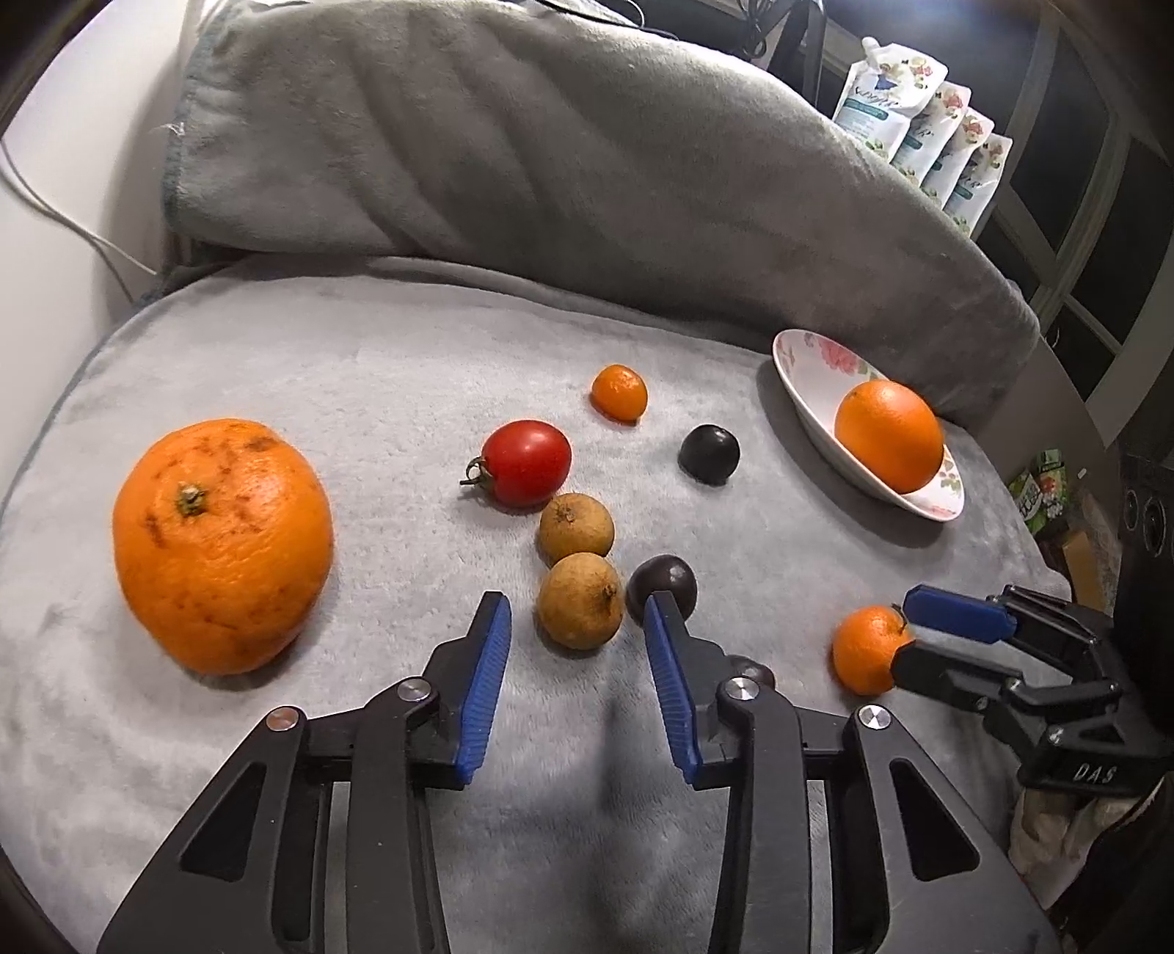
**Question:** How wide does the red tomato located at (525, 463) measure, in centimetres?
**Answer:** 3.2

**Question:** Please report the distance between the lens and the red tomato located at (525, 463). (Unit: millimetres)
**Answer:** 155

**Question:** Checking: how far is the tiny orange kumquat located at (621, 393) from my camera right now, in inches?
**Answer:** 8.2

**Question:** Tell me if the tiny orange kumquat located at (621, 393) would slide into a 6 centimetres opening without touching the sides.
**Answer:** Yes

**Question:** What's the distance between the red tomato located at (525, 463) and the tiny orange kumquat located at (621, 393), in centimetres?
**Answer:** 7.5

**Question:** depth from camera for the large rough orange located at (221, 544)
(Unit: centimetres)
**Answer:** 7.9

